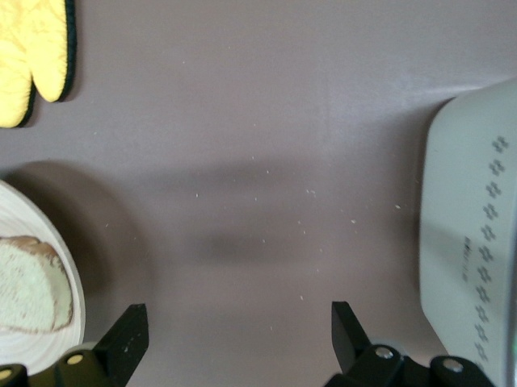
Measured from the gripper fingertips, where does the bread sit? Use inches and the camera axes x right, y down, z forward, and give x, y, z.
(-10.1, 1.9, 8.0)
